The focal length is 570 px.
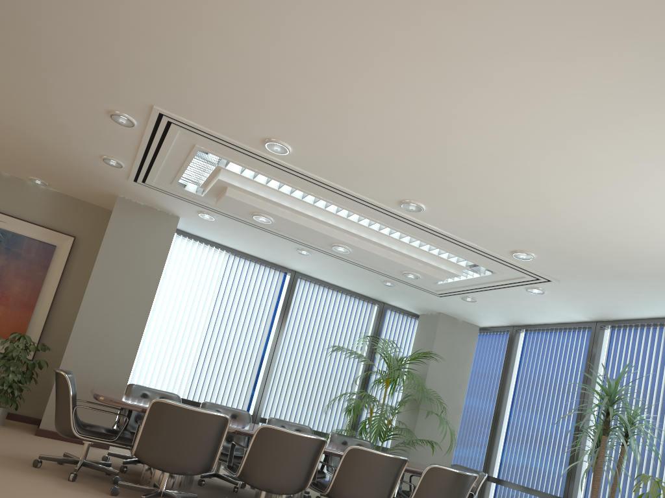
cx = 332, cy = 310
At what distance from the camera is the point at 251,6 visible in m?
3.07

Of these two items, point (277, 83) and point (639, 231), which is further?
point (639, 231)

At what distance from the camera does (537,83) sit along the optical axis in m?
3.11

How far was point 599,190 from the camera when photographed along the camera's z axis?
13.4ft

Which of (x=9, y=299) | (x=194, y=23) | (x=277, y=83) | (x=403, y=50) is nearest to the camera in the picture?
(x=403, y=50)

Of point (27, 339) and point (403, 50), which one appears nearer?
point (403, 50)

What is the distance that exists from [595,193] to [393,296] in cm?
480

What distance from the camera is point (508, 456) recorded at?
8.23m

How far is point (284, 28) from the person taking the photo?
3190mm

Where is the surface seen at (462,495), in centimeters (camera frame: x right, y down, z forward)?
(126, 180, 553)

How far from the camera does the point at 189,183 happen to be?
6.31 metres

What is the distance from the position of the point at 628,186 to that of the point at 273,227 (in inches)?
140

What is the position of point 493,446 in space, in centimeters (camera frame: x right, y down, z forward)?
(234, 199, 834)

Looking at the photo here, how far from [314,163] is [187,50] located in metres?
1.48

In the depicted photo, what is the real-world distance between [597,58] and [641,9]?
0.35 metres

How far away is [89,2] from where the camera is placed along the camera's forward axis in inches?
134

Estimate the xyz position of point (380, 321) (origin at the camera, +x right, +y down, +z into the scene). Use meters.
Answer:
(0.78, 0.19, 9.36)

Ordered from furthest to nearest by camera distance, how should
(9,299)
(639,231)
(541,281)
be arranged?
(9,299), (541,281), (639,231)

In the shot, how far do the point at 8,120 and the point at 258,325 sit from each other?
4196mm

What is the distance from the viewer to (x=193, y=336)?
8.23m

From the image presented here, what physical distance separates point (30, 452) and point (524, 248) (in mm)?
5153

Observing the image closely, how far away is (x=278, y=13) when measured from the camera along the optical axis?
121 inches

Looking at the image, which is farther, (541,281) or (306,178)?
(541,281)
